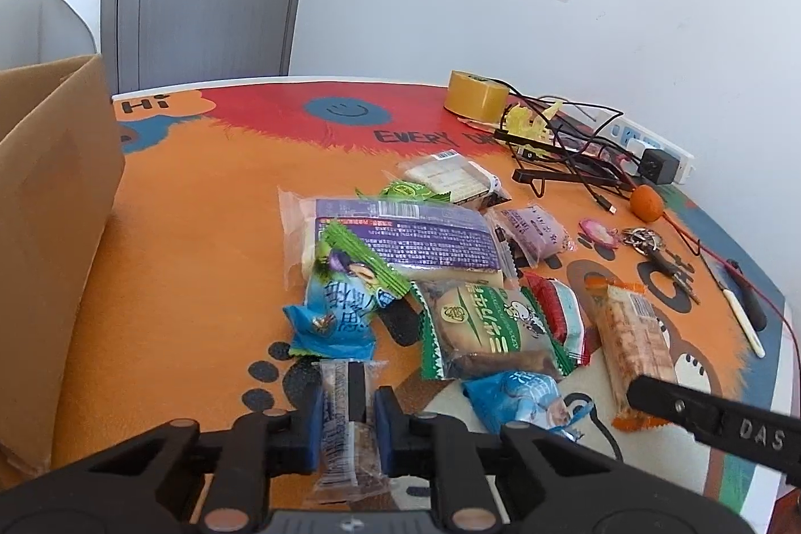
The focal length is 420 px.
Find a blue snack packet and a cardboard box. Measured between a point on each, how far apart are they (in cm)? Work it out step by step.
Blue snack packet: pixel (350, 282), depth ≈ 18.4 cm
Cardboard box: pixel (13, 160), depth ≈ 9.8 cm
Gap in the image plane ≈ 11.4 cm
Depth gap = 18.4 − 9.8 = 8.6 cm
Distance = √(gap in the image plane² + depth gap²) = √(11.4² + 8.6²) = 14.3 cm
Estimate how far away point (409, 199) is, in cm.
23.9
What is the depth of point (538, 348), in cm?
18.2
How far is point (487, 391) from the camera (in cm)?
17.1
